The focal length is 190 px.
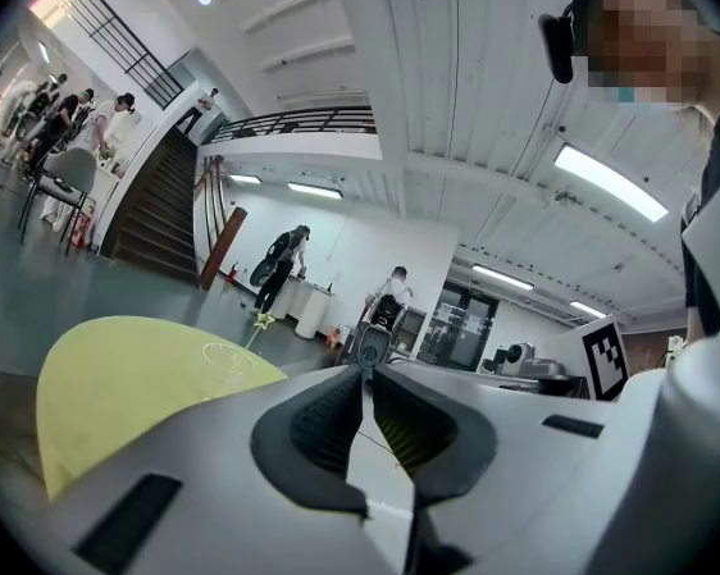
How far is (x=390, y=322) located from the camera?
210.8 centimetres

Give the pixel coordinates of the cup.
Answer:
(227, 359)

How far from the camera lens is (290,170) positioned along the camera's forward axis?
3.201 m

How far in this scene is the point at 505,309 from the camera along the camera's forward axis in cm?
439.8

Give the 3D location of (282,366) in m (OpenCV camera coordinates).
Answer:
(-0.640, 0.665, 1.503)

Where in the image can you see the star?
[263,323]

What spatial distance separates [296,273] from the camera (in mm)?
2982

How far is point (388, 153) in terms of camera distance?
1743mm

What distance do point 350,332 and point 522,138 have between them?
2.811 meters

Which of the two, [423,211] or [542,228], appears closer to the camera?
[542,228]

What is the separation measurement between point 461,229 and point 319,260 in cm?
245.4

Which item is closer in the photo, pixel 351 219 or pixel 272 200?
pixel 351 219

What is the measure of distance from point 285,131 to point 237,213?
6.961 ft

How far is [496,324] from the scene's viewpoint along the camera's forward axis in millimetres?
4397

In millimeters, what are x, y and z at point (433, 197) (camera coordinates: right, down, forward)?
(1041, -1260, 2451)

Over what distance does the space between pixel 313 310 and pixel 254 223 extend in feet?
8.965

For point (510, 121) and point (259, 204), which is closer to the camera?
point (510, 121)

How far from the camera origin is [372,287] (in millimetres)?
2927

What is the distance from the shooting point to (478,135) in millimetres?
1277
